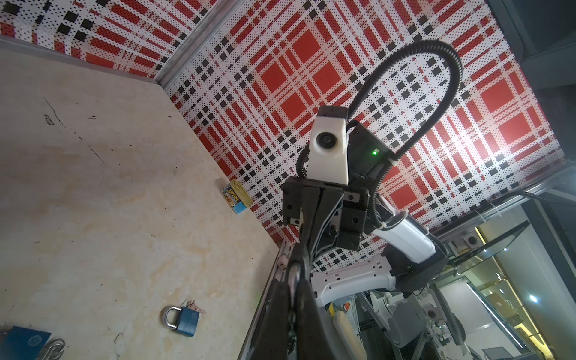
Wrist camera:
Depth estimate for the point at (x=81, y=60), please. (Unit: mm)
=> Approx. 506 mm
Depth estimate for the point at (x=262, y=243), please. (Unit: mm)
=> Approx. 702 mm
Depth estimate for the point at (x=172, y=257), please. (Unit: mm)
=> Approx. 416 mm
